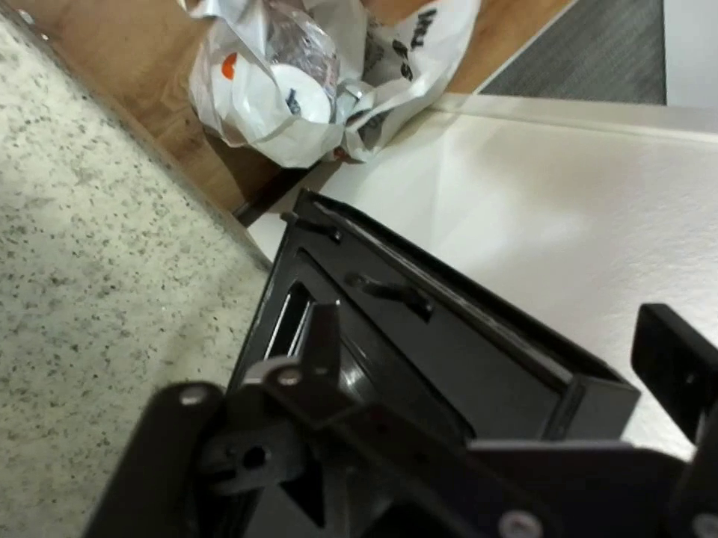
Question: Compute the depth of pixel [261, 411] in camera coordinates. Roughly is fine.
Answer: 11 cm or so.

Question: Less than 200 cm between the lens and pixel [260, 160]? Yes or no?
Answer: yes

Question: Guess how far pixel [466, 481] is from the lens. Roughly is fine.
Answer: Depth: 8 cm.

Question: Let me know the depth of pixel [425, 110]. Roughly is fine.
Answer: Estimated at 100 cm.

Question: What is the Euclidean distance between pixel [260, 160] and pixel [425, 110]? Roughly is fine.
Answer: 40 cm

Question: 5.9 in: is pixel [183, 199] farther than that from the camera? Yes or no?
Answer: yes

